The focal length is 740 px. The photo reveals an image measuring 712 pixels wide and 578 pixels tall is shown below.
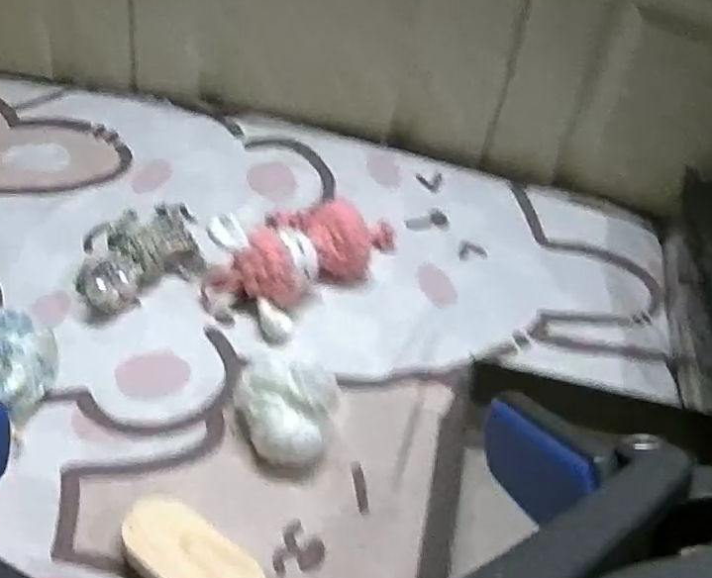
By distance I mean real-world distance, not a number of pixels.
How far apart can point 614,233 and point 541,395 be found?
26.3cm

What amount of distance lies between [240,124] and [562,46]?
12.13 inches

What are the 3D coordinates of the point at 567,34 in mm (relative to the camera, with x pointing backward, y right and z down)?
(-579, 183, -209)

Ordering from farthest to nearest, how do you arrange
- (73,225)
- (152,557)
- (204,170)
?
(204,170) → (73,225) → (152,557)

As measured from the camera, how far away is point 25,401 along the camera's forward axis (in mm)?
431

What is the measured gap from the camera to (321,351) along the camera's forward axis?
0.53 meters

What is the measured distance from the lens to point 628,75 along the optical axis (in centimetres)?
59.6

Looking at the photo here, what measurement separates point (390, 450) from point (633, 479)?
40.2cm

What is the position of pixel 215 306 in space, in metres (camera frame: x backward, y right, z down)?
(-0.538, -0.103, 0.013)

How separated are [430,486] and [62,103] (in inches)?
19.83

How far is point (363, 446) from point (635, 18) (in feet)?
1.32

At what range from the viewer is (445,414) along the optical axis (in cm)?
50.0

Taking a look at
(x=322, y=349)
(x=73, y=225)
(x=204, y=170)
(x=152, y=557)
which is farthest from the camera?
(x=204, y=170)

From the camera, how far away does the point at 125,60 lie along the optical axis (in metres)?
0.68

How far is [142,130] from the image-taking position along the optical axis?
2.169ft

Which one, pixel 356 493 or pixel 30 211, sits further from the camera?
pixel 30 211

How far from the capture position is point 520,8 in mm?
570

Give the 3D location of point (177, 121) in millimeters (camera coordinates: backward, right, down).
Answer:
(-676, -168, -159)

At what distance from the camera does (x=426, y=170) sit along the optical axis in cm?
67.6

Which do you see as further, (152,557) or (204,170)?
(204,170)

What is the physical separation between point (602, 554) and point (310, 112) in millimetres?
650

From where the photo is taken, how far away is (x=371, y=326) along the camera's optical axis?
1.804 ft

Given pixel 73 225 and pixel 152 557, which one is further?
pixel 73 225
